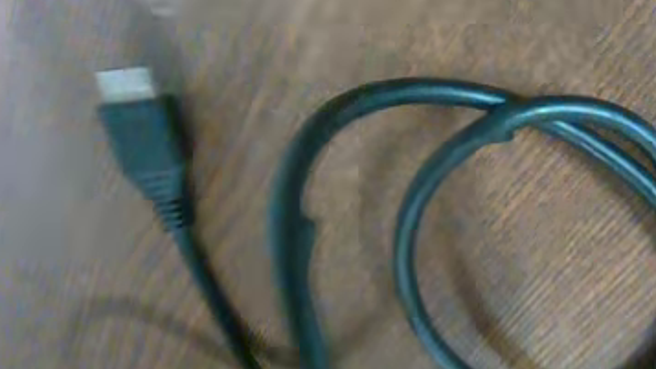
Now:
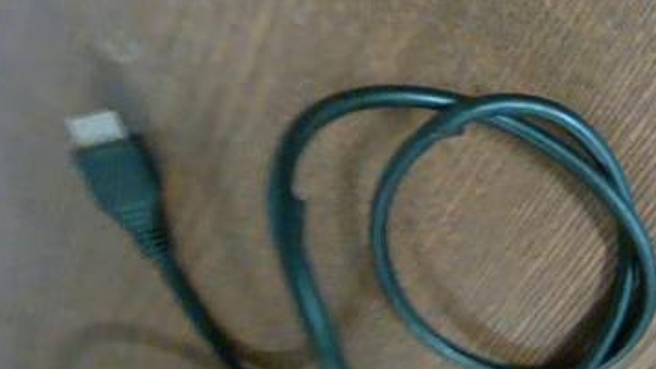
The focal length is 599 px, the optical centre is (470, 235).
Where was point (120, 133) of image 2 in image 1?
[151, 91]
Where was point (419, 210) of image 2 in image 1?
[470, 212]
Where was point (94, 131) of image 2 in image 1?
[125, 87]
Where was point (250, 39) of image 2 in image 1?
[301, 0]
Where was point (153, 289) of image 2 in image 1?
[172, 264]
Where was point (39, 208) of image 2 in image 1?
[63, 165]
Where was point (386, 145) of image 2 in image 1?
[441, 135]
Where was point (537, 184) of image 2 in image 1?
[610, 197]
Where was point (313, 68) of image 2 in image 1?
[367, 40]
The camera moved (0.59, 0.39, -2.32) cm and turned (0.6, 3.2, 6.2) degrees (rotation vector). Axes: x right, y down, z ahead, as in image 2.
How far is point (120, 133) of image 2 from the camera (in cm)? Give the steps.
In image 1: (151, 91)
Lens distortion: small
Without the rotation = (151, 91) rotated by (-0.6, -3.2, -6.2) degrees = (94, 131)
Disparity in x = 94 - 120 = -26 px
Pixels from centre = 94 - 470 = -376 px
Depth = (focal length · move right - pixels from centre · move ahead) / disparity = (599 · 0.59 - (-376) · (-2.32)) / (-26) = (353.41 - 872.32) / (-26) = -518.91 / (-26) = 20.0 cm
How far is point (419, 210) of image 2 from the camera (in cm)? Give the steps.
In image 1: (470, 212)
Lens distortion: small
Without the rotation = (470, 212) rotated by (-0.6, -3.2, -6.2) degrees = (434, 220)
Disparity in x = 434 - 419 = 15 px
Pixels from centre = 434 - 470 = -36 px
Depth = (focal length · move right - pixels from centre · move ahead) / disparity = (599 · 0.59 - (-36) · (-2.32)) / 15 = (353.41 - 83.52) / 15 = 269.89 / 15 = 18.0 cm
